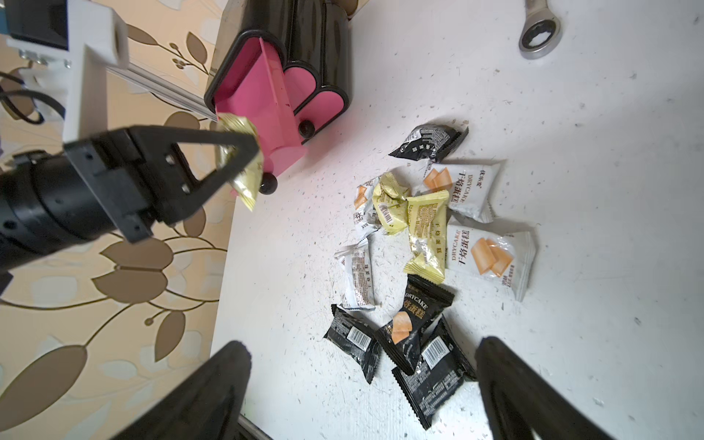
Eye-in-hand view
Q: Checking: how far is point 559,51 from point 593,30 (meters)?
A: 0.024 m
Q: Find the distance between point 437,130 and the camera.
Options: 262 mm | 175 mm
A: 262 mm
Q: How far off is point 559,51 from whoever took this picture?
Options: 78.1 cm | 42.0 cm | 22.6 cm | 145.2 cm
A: 22.6 cm
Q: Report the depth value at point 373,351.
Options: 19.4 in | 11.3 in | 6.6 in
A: 11.3 in
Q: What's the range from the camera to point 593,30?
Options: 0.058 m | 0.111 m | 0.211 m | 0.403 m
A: 0.211 m
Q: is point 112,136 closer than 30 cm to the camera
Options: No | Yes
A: Yes
